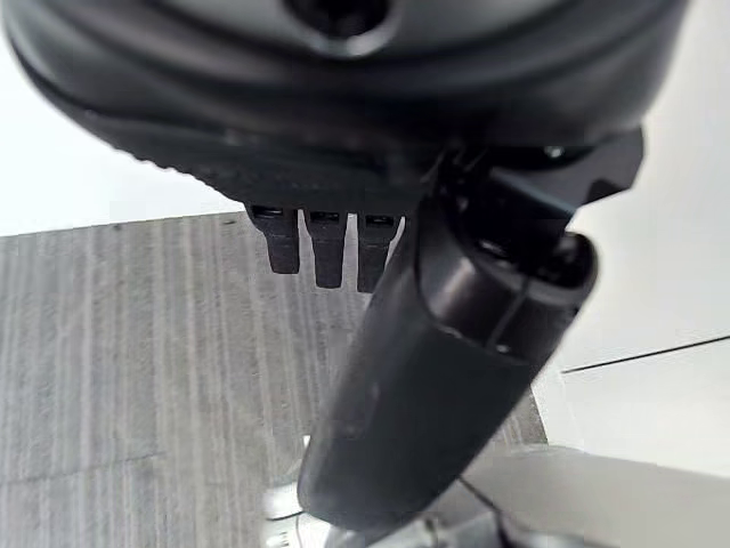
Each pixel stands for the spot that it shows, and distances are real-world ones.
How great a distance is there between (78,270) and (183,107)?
0.798 m

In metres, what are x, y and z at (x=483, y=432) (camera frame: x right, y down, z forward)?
(0.019, 0.027, 0.065)

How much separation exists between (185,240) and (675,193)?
753 mm

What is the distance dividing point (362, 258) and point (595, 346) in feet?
1.585

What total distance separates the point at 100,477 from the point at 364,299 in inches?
20.10

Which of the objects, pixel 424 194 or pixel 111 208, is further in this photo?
pixel 111 208

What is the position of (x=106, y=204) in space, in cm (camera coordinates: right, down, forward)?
(-49.2, -14.8, 62.0)

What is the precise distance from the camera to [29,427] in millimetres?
547

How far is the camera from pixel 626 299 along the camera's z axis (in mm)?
423

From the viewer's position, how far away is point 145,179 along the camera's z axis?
569 mm

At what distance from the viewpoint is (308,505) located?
0.095m

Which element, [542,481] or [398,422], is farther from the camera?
[542,481]

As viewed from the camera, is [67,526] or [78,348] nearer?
[67,526]

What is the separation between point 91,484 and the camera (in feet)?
1.753

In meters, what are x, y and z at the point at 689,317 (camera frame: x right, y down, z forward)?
(0.312, 0.031, 0.347)

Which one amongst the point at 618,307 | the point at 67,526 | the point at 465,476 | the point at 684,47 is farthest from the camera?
the point at 67,526

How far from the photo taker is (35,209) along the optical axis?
1.950 ft

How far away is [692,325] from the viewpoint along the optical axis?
1.135 ft

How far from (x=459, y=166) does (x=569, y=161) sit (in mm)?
17

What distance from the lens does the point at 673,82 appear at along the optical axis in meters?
0.322

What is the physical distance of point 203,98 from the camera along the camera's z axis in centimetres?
4.4

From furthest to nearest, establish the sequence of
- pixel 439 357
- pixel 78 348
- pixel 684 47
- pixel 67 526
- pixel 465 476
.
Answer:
pixel 78 348 → pixel 67 526 → pixel 684 47 → pixel 465 476 → pixel 439 357

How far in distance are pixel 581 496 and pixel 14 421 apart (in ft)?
2.653
